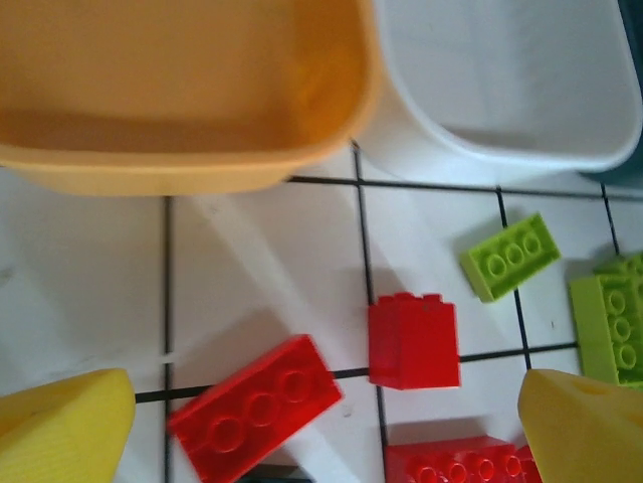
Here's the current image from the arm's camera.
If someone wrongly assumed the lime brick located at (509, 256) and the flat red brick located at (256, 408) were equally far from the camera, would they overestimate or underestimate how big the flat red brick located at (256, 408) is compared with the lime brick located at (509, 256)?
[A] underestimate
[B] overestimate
B
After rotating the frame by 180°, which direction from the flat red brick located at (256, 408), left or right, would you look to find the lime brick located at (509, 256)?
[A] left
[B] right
A
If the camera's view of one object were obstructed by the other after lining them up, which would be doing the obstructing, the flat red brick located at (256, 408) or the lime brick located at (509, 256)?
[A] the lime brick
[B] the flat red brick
B
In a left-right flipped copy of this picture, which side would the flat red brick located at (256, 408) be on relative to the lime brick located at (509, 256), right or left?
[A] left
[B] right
B
